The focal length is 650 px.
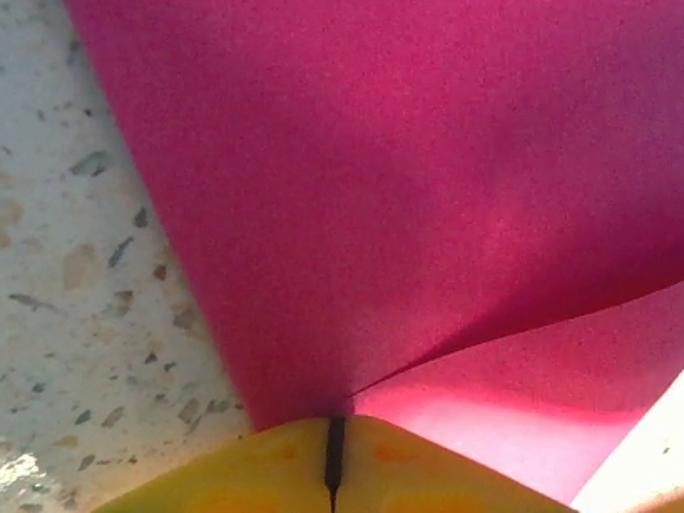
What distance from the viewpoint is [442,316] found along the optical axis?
9.1 cm

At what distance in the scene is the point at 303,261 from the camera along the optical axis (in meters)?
0.07

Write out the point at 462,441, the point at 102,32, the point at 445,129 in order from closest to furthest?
1. the point at 102,32
2. the point at 445,129
3. the point at 462,441

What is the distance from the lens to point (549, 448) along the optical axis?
125mm

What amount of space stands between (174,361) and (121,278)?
0.045ft

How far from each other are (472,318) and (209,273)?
0.135 ft

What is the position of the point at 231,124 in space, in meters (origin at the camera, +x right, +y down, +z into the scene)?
(-0.011, -0.013, 0.063)

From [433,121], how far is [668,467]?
0.405 ft

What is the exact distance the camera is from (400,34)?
0.07 metres

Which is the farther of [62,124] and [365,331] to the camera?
[365,331]

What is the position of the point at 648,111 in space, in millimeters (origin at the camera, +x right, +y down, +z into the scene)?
(42, -20, 88)

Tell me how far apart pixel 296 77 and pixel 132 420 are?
44 millimetres

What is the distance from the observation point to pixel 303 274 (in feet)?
0.25

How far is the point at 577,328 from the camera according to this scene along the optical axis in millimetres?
107

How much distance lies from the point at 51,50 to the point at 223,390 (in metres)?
0.04

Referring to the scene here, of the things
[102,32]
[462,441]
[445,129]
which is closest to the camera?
[102,32]

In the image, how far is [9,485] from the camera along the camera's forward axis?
0.245ft

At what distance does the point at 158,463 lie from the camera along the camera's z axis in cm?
8.3

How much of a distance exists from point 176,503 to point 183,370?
15 millimetres

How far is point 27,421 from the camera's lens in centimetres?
7.1

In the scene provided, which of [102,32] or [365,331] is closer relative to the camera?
[102,32]

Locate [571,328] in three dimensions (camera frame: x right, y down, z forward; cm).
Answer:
(3.7, 1.1, 10.6)

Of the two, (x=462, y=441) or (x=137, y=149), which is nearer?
(x=137, y=149)
